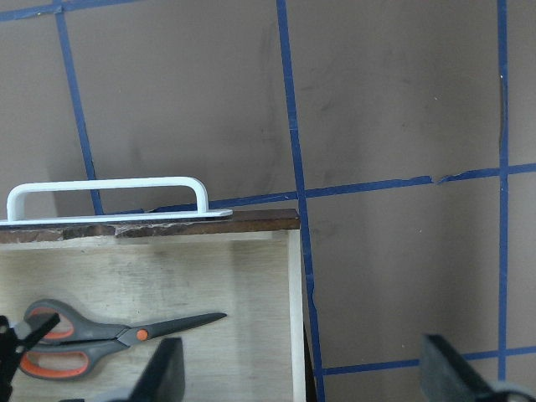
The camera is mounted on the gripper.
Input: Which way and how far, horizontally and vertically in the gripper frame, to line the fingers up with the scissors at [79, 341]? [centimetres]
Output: left: 18.8 cm, down: 8.8 cm
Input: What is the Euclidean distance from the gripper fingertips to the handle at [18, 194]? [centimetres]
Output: approx. 28.1 cm
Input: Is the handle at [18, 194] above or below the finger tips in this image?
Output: above
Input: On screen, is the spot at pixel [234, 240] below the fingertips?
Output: no
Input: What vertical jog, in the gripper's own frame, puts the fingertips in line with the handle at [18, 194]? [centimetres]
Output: up: 4.9 cm
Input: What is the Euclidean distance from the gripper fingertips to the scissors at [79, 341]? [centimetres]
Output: approx. 28.1 cm
